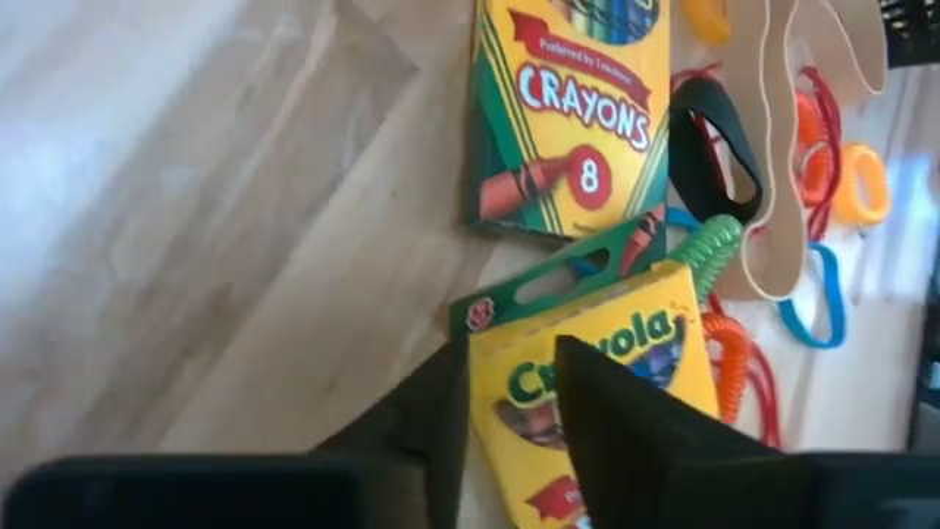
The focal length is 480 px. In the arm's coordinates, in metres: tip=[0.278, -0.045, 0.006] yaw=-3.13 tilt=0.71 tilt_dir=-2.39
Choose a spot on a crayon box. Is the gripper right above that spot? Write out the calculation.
Crayon box: pixel (658, 363)
Spot straight below the gripper: (506, 351)
Offset right in the picture ≈ 0.047 m
Offset up in the picture ≈ -0.005 m
Picture right, in the arm's axes = (cos(yaw), sin(yaw)) = (cos(-3.13), sin(-3.13)) = (-1.000, -0.012)
Picture up, in the arm's axes = (-sin(yaw), cos(yaw)) = (0.012, -1.000)
Move = offset right * picture right + offset up * picture up = 0.047 * (-1.000, -0.012) + (-0.005) * (0.012, -1.000) = (-0.047, 0.004) m
New position = tip + move = (0.278, -0.045) + (-0.047, 0.004) = (0.231, -0.041) m
Distance to move = sqrt((-0.047)^2 + 0.004^2) = 0.047 m
Lined up (within 0.02 m)? 0.047 >= 0.02, so no
